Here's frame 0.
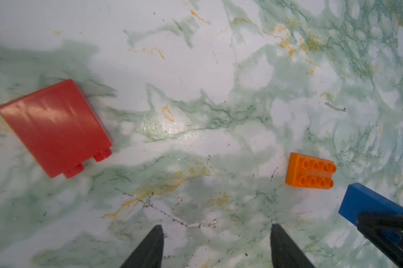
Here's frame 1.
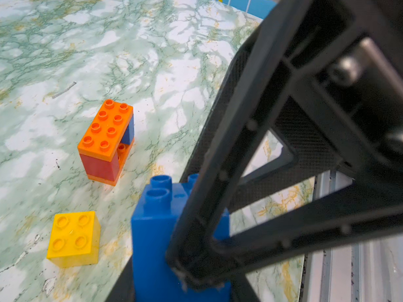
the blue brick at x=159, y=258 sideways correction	6 millimeters to the left
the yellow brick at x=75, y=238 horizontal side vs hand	left
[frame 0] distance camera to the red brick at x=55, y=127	92 millimeters
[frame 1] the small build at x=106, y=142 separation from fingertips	140 millimeters
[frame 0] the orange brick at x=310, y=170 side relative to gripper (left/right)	right
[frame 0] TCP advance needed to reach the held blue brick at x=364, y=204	52 millimeters
